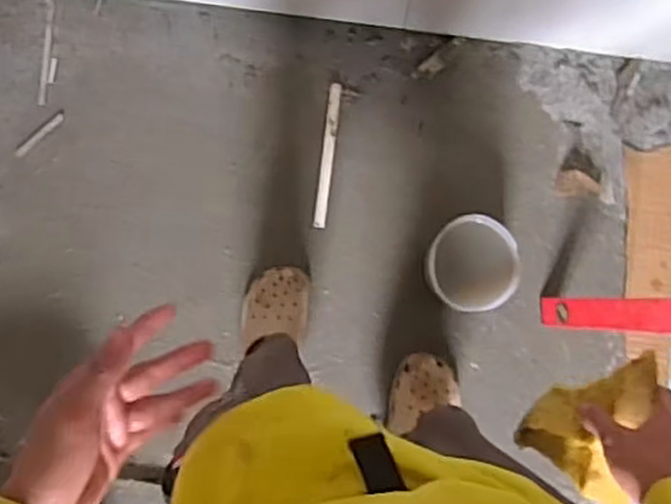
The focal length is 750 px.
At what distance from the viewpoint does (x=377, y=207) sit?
4.630 ft

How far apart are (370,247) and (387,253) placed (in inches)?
1.33

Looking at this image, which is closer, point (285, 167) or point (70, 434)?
point (70, 434)

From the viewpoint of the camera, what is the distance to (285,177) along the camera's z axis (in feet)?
4.659

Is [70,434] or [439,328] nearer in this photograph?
[70,434]

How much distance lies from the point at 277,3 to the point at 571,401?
0.968m

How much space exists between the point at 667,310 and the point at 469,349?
39.6 centimetres

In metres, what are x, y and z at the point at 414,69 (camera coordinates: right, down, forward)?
(0.153, -0.355, 1.422)

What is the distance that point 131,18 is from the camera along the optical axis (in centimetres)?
145.3

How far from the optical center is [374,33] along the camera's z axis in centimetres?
142.8

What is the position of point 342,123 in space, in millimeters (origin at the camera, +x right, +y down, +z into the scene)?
(14, -245, 1405)

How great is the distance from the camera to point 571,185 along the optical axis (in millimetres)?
1385

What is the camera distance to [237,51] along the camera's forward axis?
1.437 metres

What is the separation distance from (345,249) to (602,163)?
50.6 cm

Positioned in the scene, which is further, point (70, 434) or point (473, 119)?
point (473, 119)

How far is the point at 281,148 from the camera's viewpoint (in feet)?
4.670

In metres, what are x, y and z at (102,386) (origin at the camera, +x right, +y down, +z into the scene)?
(-0.144, 0.081, 0.474)

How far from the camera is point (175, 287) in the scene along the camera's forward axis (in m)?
1.409

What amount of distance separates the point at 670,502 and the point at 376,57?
1.014 m

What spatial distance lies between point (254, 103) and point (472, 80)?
1.397 feet

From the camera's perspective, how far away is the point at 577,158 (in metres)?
1.390
